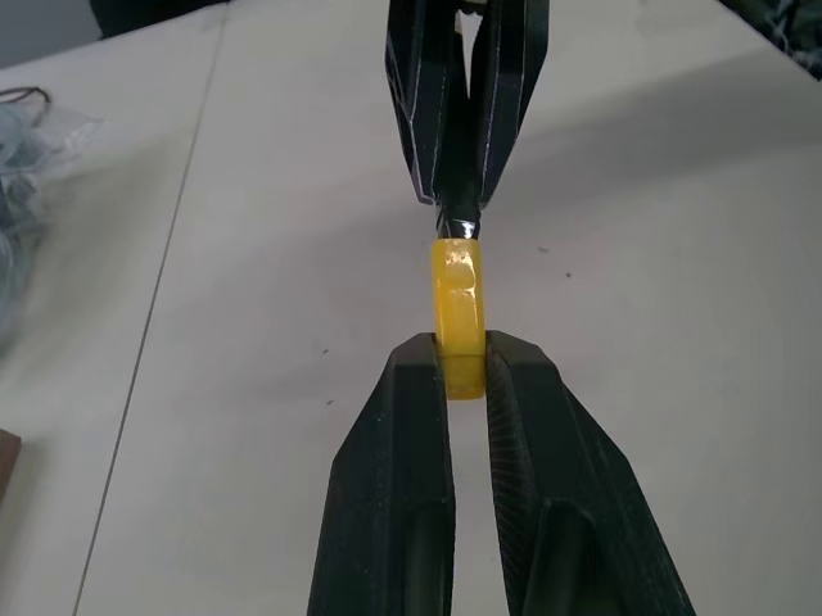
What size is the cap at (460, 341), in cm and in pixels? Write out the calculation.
Physical span ≈ 3.4 cm
Edge pixels: (455, 239), (463, 399)
Span in pixels = √((463 − 455)² + (399 − 239)²) = 160 px
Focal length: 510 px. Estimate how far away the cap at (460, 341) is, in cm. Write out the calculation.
Depth = focal length × physical span / span in pixels = 510 × 3.4 / 160 = 10.8 cm
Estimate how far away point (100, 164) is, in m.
0.38
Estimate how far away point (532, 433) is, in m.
0.07
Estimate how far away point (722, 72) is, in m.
0.30
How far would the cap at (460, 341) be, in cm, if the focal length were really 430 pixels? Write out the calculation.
Depth = focal length × physical span / span in pixels = 430 × 3.4 / 160 = 9.1 cm
